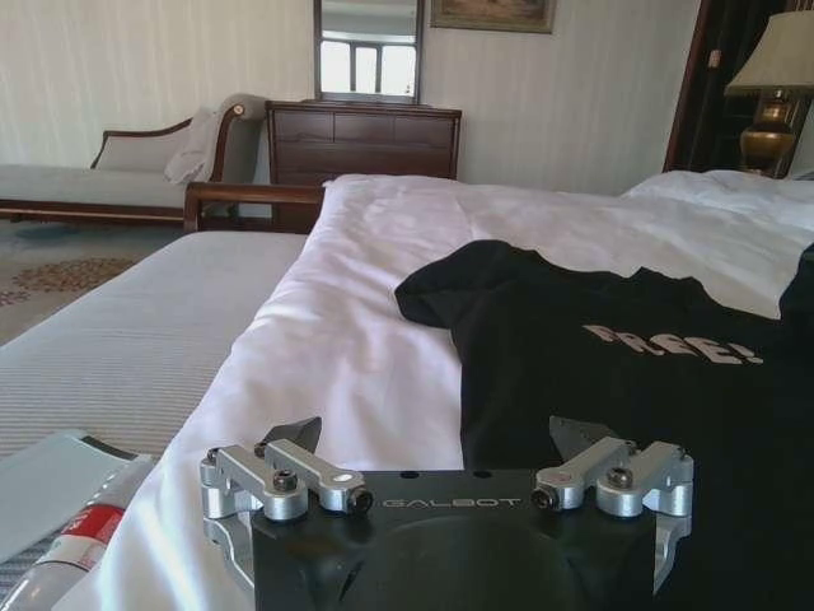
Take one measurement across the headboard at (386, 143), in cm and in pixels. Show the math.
Actual size ≈ 112.6 cm
Opposite edges: (270, 143), (457, 143)
Size in pixels = 457 - 270 = 187 px
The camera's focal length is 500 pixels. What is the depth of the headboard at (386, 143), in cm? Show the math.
Depth = focal length · actual size / size in pixels = 500 · 112.6 / 187 = 301.1 cm
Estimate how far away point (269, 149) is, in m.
3.05
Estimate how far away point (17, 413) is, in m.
0.63
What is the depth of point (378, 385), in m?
0.40
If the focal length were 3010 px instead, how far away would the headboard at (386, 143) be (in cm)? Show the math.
Depth = focal length · actual size / size in pixels = 3010 · 112.6 / 187 = 1812.4 cm
